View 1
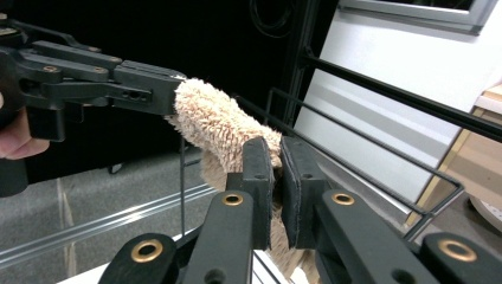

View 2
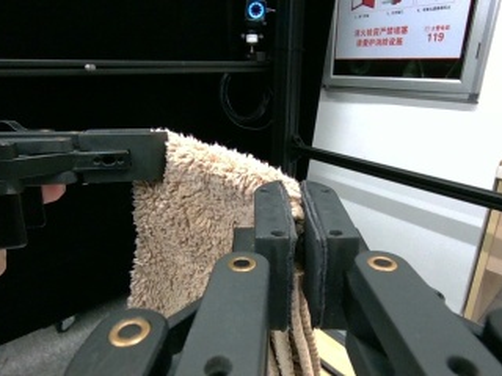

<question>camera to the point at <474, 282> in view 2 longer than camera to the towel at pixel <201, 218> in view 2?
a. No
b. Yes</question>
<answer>b.</answer>
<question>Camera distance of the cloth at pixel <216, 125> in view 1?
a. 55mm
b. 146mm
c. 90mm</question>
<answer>b.</answer>
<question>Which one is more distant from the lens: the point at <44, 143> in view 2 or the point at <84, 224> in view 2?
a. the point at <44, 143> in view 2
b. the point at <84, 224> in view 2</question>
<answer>b.</answer>
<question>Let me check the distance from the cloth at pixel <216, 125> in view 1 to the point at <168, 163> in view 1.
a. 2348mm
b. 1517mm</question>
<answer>b.</answer>
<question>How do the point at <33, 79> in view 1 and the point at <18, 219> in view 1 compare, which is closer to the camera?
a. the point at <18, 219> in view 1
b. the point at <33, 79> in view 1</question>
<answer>b.</answer>
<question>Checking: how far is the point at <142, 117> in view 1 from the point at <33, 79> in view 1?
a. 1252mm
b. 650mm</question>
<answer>a.</answer>
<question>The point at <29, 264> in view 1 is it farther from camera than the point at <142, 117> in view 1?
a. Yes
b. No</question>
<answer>b.</answer>
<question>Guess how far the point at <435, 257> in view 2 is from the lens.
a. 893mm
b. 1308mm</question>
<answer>b.</answer>
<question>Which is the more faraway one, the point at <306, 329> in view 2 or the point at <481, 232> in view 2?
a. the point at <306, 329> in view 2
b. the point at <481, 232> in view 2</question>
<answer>b.</answer>
